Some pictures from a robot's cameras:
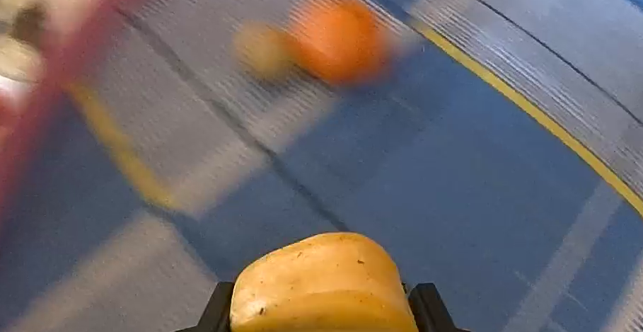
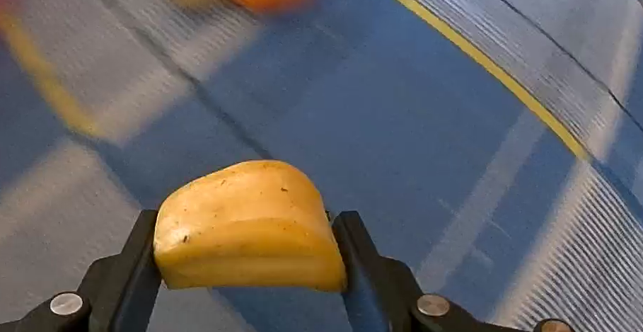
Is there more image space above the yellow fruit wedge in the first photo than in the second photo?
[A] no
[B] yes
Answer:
[B] yes
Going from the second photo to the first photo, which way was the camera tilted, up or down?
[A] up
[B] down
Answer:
[A] up
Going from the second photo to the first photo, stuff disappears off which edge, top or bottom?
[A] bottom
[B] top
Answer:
[A] bottom
